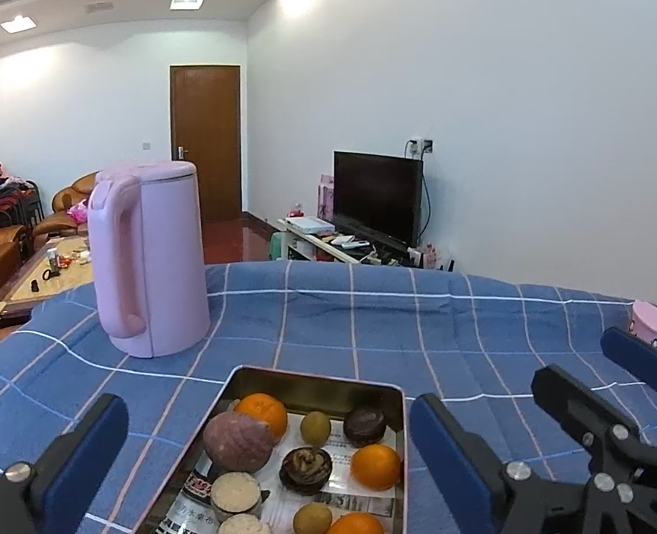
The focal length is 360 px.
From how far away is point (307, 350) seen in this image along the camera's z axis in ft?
1.338

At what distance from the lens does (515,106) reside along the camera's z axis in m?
1.237

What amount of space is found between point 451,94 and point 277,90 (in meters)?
2.221

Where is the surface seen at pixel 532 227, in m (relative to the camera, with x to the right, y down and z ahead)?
(0.853, -0.176, 1.282)

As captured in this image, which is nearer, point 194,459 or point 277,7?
point 194,459

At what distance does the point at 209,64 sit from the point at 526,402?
4.581 m

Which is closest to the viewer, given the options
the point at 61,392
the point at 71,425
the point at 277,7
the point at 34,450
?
the point at 34,450

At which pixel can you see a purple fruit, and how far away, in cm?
(238, 442), 20.1 cm

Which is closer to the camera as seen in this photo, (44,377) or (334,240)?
(44,377)

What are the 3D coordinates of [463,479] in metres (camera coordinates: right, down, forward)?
(0.035, 0.049, 0.069)

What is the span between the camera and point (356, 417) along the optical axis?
10.83 inches

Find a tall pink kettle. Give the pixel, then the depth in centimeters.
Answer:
[147,258], 33.1 centimeters

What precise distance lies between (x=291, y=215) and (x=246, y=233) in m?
1.439

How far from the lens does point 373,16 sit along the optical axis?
184.0 centimetres

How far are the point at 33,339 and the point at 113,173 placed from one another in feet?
0.739

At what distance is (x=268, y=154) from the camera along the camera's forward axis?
3628 mm

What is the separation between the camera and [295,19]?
2.675 metres

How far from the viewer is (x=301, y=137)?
2.956 metres

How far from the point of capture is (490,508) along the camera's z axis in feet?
0.181
